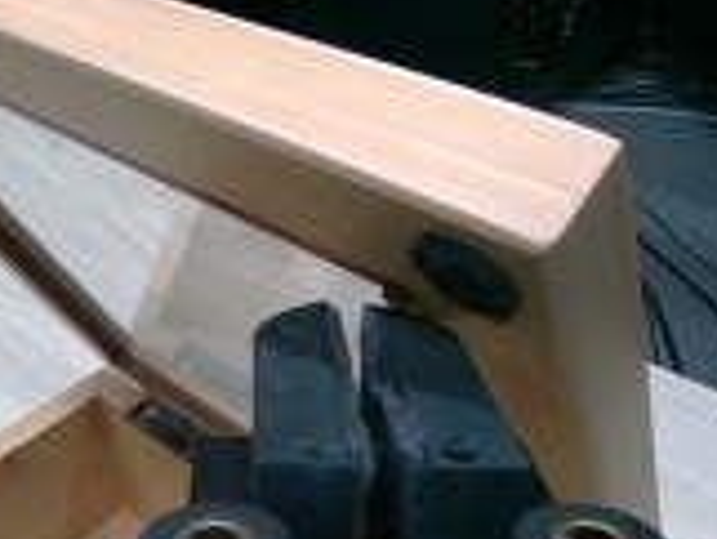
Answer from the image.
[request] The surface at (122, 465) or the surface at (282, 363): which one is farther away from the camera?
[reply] surface at (122, 465)
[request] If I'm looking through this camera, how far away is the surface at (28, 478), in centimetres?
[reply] 34.5
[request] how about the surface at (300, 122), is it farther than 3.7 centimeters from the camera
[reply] Yes
